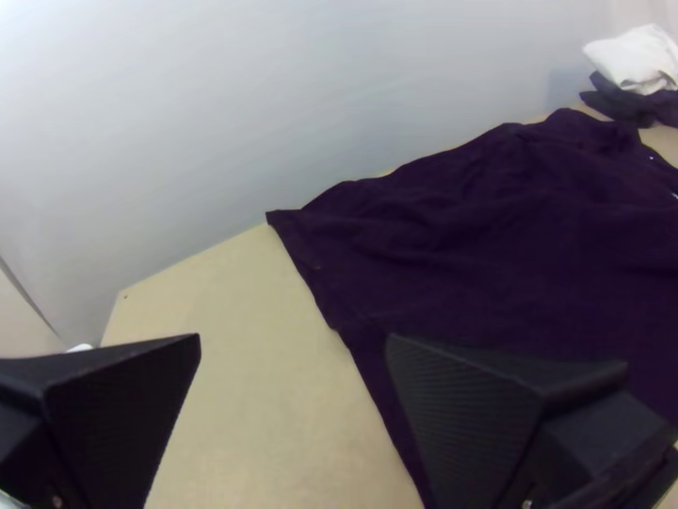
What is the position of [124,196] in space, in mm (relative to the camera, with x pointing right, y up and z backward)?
(-386, 110, -494)

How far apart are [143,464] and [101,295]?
701 millimetres

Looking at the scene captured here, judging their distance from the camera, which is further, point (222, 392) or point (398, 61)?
point (398, 61)

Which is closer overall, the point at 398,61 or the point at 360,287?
the point at 360,287

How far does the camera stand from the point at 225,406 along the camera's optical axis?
0.234m

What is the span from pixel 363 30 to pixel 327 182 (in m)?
0.292

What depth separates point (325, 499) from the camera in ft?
0.523

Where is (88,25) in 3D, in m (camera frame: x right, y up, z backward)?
(-0.396, 0.394, -0.316)

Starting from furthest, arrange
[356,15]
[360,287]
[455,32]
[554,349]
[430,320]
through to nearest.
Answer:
[455,32] > [356,15] > [360,287] > [430,320] > [554,349]

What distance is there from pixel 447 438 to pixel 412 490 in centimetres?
12.3

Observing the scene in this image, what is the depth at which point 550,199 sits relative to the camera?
284 millimetres

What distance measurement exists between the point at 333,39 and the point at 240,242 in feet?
1.229

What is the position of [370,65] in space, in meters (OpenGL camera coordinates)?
(0.066, 0.331, -0.503)

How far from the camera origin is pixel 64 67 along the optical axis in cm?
33.6

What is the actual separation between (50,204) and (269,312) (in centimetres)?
53.2

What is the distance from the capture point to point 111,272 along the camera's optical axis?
0.557 metres

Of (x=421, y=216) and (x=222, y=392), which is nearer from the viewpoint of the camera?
(x=222, y=392)

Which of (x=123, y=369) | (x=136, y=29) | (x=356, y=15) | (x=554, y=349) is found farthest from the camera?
(x=356, y=15)

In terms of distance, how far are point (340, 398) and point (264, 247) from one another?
9.56 inches

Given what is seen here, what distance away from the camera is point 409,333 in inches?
9.38

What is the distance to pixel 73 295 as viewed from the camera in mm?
554

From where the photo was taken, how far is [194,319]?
1.100ft

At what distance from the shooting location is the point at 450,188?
373 mm
